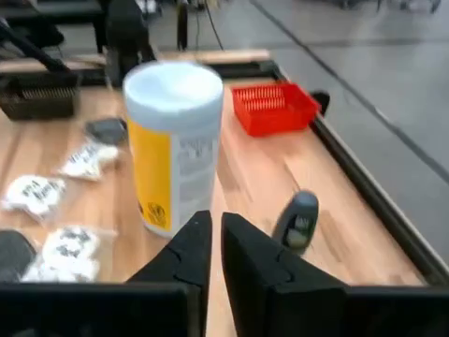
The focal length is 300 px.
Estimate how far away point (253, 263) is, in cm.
6.8
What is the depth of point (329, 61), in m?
2.961
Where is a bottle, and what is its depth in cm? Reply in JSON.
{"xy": [173, 90], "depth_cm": 30.7}
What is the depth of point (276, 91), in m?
0.663
